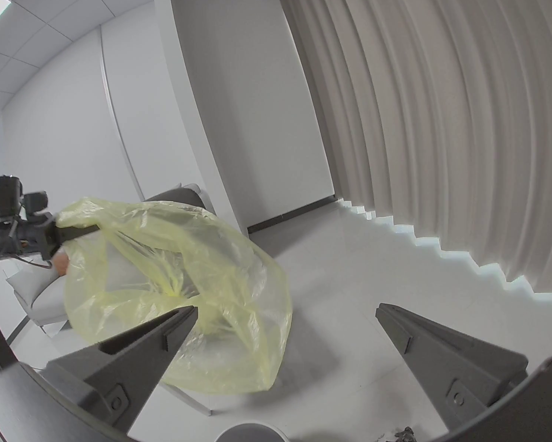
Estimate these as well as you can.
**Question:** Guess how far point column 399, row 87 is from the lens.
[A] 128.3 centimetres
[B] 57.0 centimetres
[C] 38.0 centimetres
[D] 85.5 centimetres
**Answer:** D

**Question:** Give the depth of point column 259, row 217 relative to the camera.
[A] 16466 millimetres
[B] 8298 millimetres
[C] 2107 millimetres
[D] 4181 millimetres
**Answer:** C

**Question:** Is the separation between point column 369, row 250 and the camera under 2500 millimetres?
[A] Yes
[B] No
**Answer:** A

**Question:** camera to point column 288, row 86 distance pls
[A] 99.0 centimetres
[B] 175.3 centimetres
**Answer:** B

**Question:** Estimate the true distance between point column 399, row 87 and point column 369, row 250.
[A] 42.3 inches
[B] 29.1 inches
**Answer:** A

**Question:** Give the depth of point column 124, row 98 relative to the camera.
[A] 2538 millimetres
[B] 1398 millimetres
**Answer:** B

